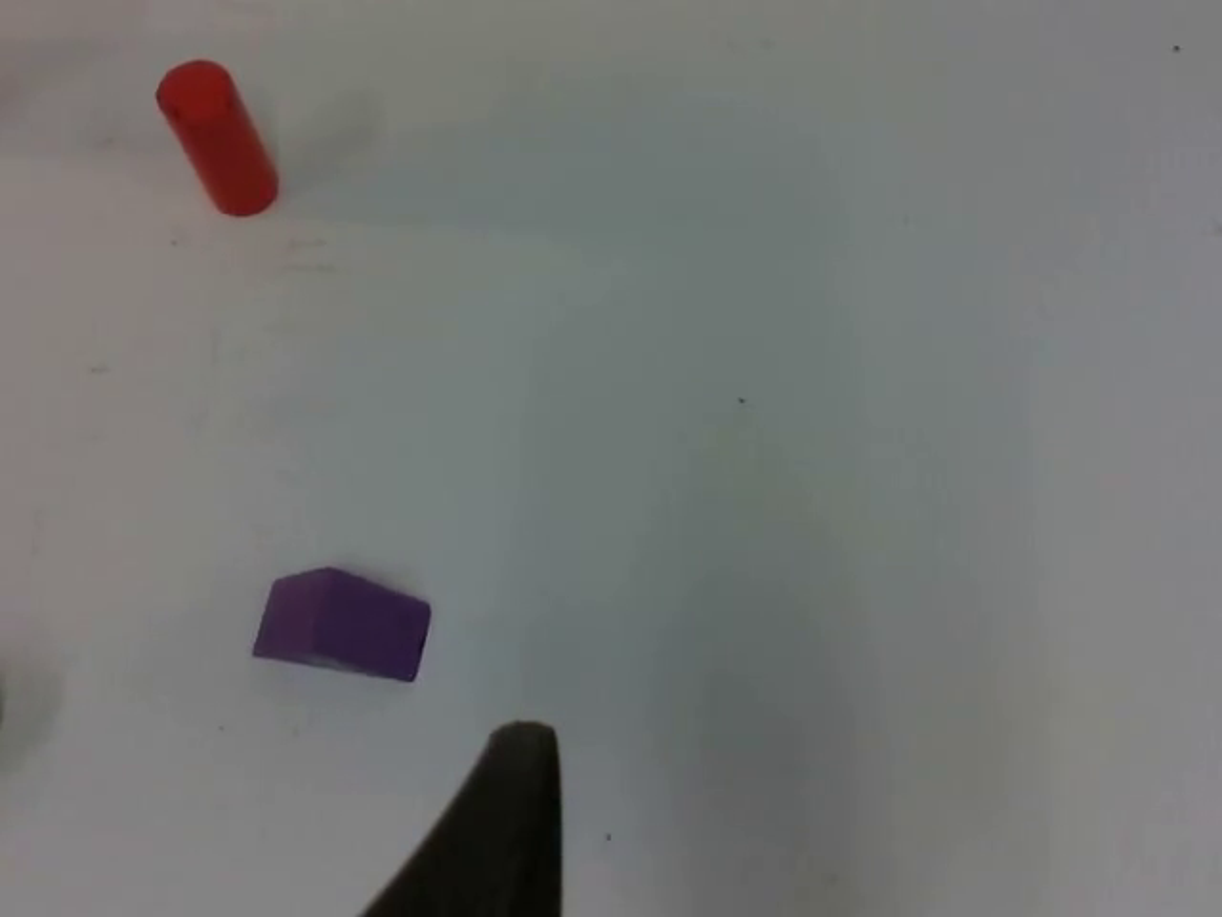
the block seen at (329, 619) real-world length: 5.7 centimetres
depth at the block seen at (329, 619): 38.7 centimetres
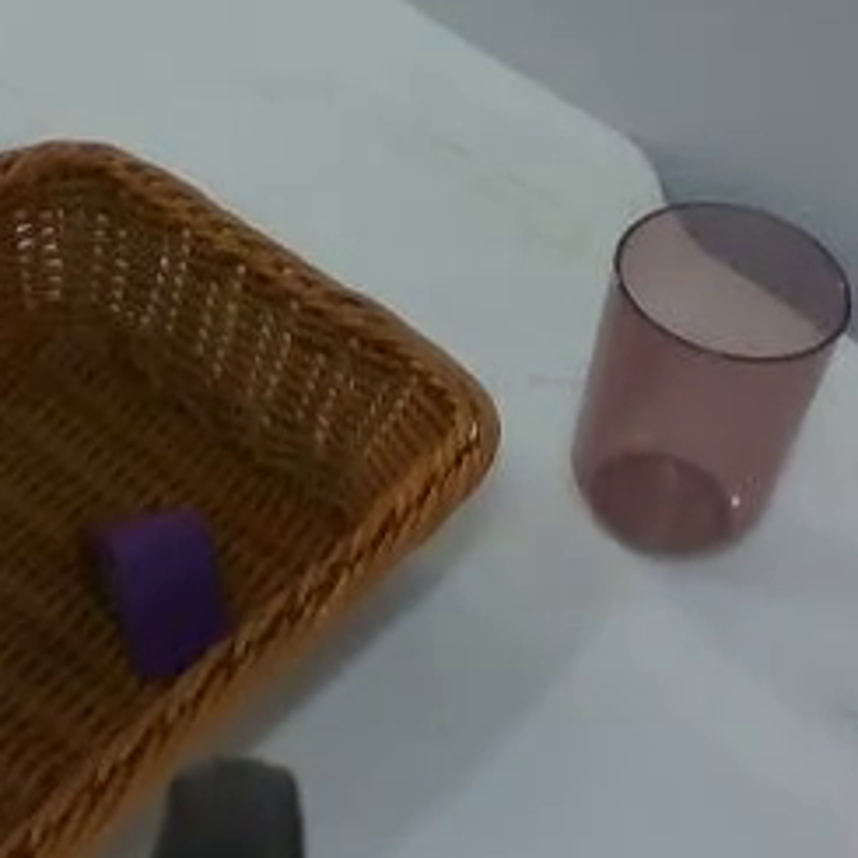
the cup real-world length: 11.2 centimetres
depth at the cup: 65.9 centimetres
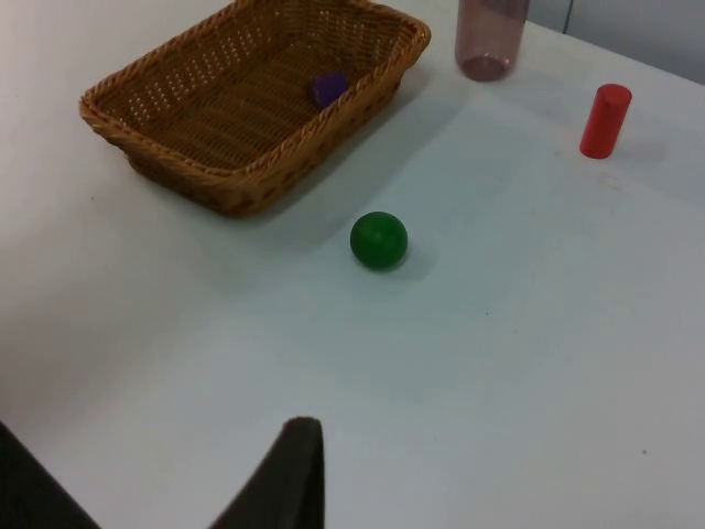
depth at the green ball: 50.7 centimetres
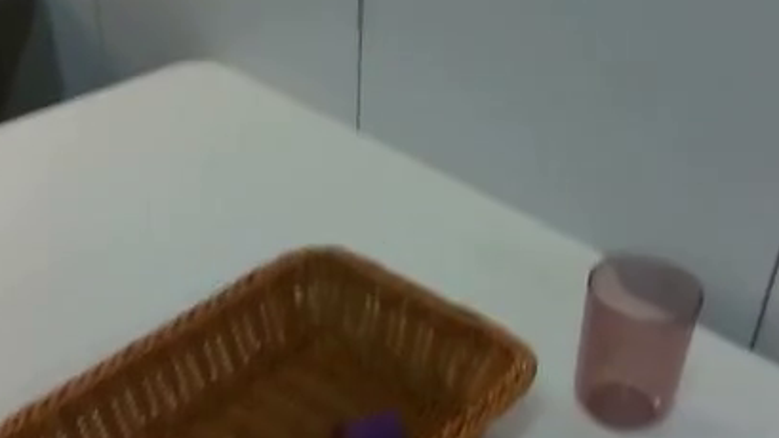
depth at the cup: 73.0 centimetres
